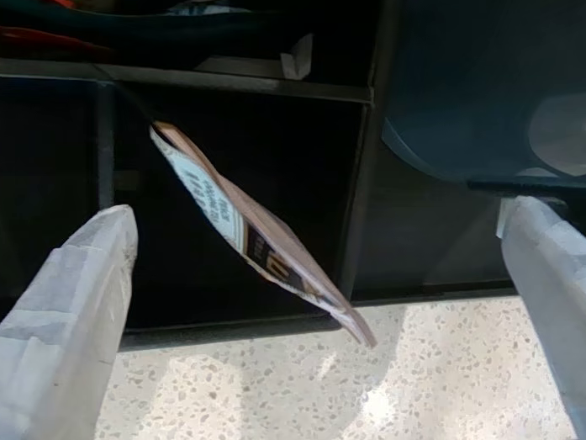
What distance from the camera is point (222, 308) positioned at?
0.18 metres

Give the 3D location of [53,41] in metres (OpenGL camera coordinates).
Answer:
(-0.062, 0.046, -0.140)

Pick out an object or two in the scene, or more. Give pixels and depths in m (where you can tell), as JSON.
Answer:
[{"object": "compartment box", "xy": [359, 161], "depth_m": 0.169}, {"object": "tea sachet", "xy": [259, 236]}]

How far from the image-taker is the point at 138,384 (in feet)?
0.77

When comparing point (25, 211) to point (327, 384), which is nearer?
point (25, 211)

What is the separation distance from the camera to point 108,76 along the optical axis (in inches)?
5.40

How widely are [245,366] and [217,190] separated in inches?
5.43

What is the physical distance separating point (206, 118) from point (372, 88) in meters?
0.07

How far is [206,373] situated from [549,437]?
234 mm

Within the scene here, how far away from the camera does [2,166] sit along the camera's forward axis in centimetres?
19.3

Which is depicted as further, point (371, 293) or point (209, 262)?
point (371, 293)

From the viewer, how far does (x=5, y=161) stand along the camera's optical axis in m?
0.19

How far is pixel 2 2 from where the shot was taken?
128mm

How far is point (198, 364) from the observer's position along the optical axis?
0.799 ft

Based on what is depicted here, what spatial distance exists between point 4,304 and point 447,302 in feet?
0.70

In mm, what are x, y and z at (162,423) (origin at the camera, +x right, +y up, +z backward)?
(-60, -92, -241)

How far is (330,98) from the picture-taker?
0.526 ft

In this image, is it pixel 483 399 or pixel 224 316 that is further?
pixel 483 399
